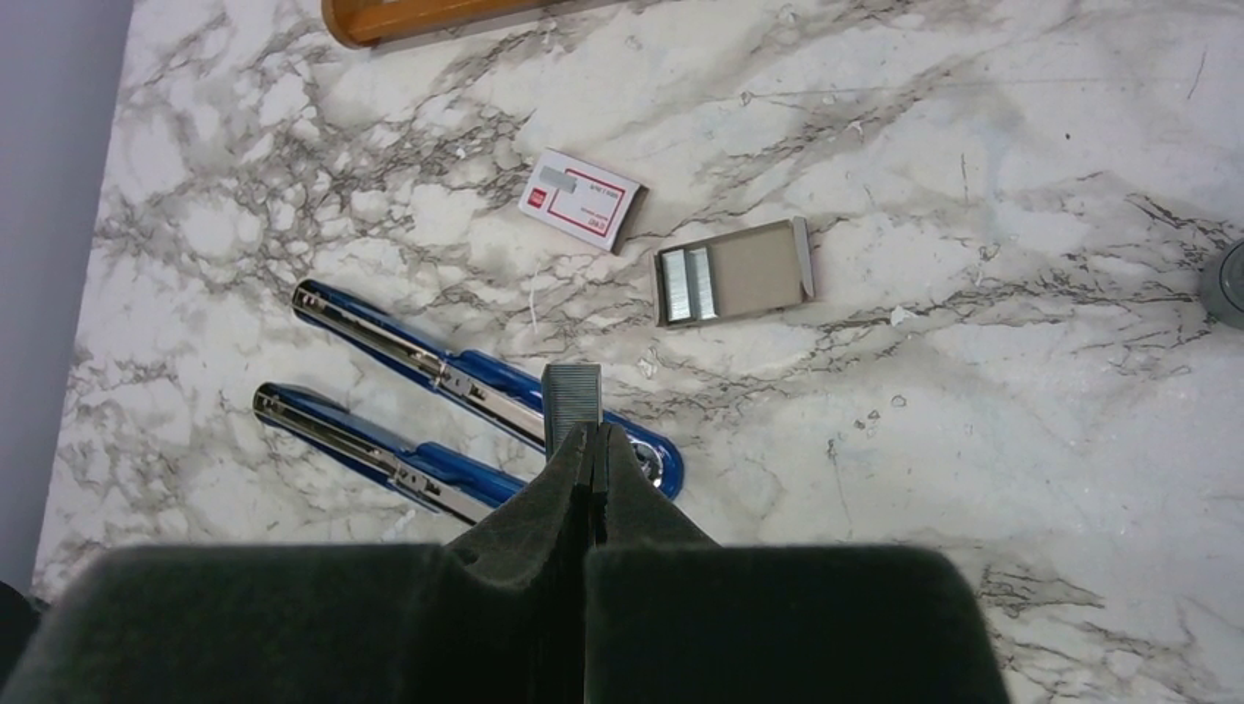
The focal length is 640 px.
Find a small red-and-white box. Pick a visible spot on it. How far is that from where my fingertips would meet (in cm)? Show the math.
Where the fingertips would meet: pixel (603, 436), depth ≈ 14.9 cm
Small red-and-white box: pixel (577, 197), depth ≈ 34.6 cm
Forward = object depth - fingertip depth = 34.6 - 14.9 = 19.7 cm
Right of the fingertips ≈ -2.1 cm
Down from the fingertips ≈ -10.5 cm
Total distance = sqrt(forward^2 + right^2 + down^2) = sqrt(19.7^2 + (-2.1)^2 + (-10.5)^2) = 22.4 cm
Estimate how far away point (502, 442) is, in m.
0.365
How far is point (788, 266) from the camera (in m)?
0.300
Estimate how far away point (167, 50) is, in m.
0.584
